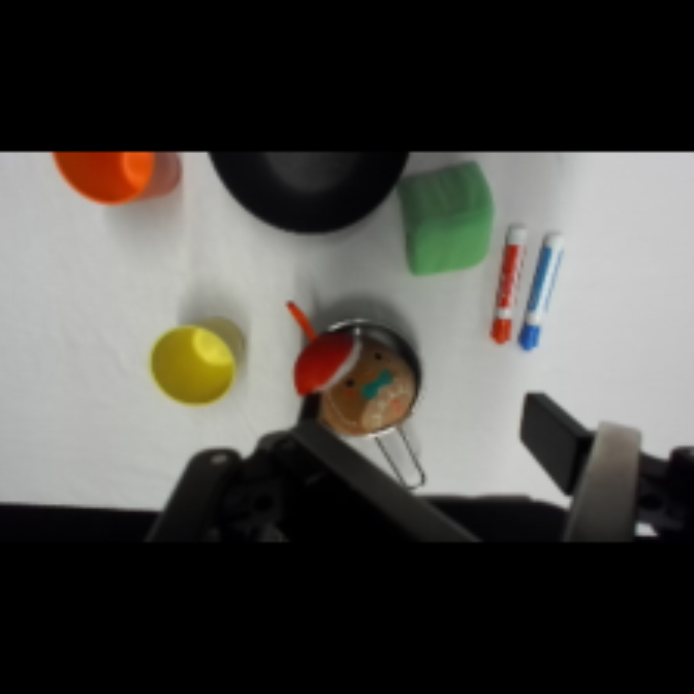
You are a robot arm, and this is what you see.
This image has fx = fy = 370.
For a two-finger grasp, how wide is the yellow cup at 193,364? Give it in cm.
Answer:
~9.2 cm
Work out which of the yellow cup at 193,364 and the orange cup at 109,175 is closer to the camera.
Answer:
The orange cup
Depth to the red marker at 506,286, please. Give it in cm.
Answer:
~40.3 cm
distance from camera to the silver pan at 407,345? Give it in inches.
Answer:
~15.0 in
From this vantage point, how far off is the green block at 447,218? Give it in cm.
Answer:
~34.8 cm
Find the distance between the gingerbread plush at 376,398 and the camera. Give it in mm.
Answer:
~371 mm
